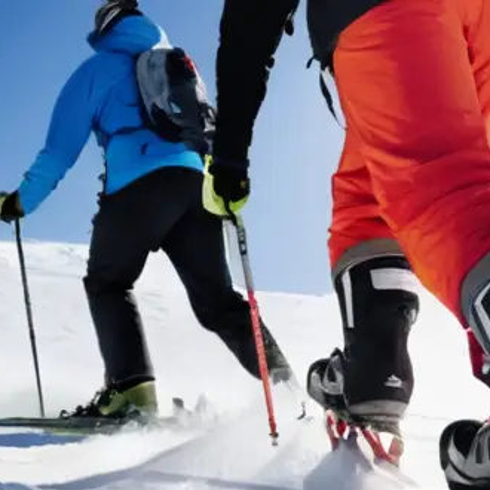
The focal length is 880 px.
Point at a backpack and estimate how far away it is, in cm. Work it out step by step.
Position in the image: (174, 98)
Opposite edges: (150, 49), (204, 155)
Size in pixels = √((204 - 150)² + (155 - 49)²) = 119 px
Real size ≈ 46.4 cm
Distance from the camera = focal length · real size / size in pixels = 880 · 46.4 / 119 = 343.1 cm
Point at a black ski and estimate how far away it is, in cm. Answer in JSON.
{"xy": [17, 422], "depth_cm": 335.3}
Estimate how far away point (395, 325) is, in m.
1.944
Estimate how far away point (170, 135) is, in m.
3.476
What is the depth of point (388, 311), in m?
1.934
